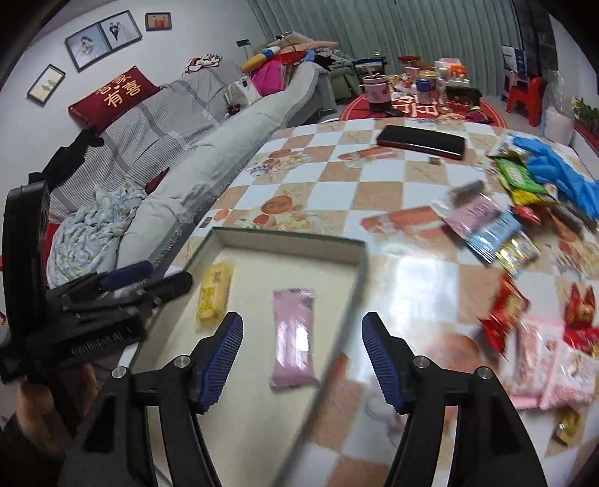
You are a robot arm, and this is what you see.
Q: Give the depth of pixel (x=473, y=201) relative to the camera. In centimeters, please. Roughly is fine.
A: 21 centimeters.
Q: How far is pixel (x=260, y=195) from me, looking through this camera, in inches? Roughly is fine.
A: 14 inches.
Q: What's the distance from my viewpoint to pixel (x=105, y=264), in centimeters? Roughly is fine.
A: 61 centimeters.
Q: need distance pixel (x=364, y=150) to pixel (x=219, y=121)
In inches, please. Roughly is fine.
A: 63 inches.
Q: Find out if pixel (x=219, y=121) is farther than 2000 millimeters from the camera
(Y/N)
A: N.
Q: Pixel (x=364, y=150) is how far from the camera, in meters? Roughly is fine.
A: 0.36 meters.
